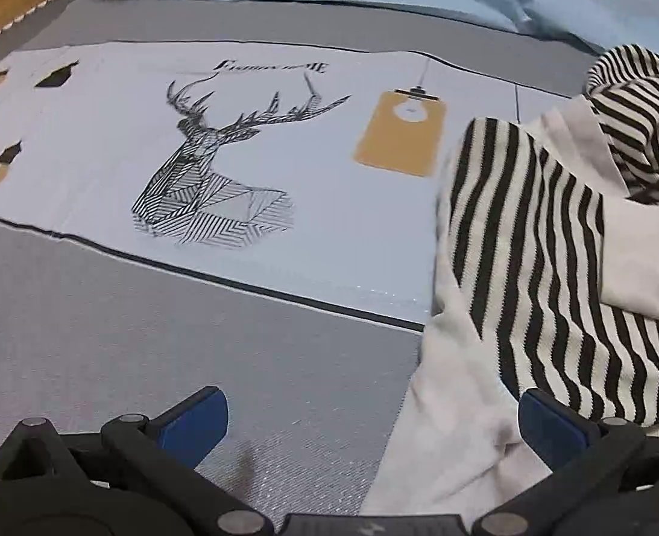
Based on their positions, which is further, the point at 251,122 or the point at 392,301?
the point at 251,122

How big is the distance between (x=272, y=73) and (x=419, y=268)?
0.279 meters

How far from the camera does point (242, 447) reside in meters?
0.210

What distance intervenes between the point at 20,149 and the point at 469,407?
47.3cm

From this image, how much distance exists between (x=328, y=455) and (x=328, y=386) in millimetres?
37

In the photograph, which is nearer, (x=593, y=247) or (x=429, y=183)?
(x=593, y=247)

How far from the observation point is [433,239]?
0.291 metres

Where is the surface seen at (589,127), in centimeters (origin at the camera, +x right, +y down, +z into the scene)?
(21.4, -12.1, 31.7)

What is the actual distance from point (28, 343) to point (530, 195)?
34.3cm

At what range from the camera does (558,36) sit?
51.8cm

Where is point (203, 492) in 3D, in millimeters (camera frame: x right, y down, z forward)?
(-23, 38, 68)

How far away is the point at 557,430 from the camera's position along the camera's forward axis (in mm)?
104

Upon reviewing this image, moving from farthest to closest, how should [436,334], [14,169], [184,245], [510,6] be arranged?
[510,6], [14,169], [184,245], [436,334]

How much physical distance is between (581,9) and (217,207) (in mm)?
583

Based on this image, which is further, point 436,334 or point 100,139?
point 100,139

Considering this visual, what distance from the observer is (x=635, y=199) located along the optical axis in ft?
0.970

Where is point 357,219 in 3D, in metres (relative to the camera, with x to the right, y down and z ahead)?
(0.018, -0.033, 0.303)

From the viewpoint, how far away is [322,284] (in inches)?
10.61

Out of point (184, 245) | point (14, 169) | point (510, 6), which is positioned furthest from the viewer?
point (510, 6)

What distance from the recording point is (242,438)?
0.699ft

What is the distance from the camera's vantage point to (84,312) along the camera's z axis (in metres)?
0.259

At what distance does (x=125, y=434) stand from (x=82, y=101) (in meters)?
0.469

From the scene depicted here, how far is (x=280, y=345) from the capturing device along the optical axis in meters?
0.246
